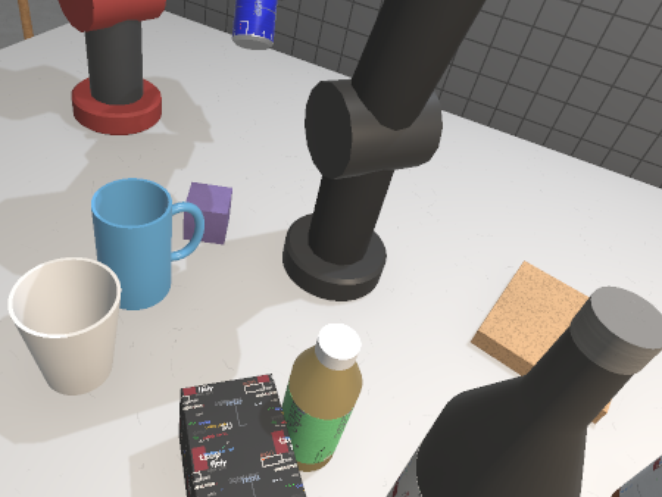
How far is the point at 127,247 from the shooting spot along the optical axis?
46.9 centimetres

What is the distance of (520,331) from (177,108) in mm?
573

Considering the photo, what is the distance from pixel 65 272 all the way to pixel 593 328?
39.2 cm

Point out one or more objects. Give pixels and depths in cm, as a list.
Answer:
- cup (68, 309): 46.3 cm
- cube (212, 211): 58.6 cm
- bottle (322, 394): 38.3 cm

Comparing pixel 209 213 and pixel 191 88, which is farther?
pixel 191 88

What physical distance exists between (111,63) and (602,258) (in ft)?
2.299

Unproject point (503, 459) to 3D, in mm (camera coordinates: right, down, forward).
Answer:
(79, 97, 260)

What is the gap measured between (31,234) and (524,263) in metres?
0.568

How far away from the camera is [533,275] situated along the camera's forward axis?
2.147 ft

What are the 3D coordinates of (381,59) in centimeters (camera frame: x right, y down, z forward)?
(3.9, -14.8, 41.5)

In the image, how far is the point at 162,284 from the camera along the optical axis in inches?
20.86

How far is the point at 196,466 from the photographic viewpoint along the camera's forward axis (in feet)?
1.201

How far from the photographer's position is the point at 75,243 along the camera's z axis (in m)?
0.575

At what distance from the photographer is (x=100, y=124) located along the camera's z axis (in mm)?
707

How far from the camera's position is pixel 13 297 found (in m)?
0.399

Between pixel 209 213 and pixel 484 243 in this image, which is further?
pixel 484 243

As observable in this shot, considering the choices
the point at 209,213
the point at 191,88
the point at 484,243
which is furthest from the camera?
the point at 191,88

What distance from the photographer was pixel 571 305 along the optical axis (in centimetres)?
63.1
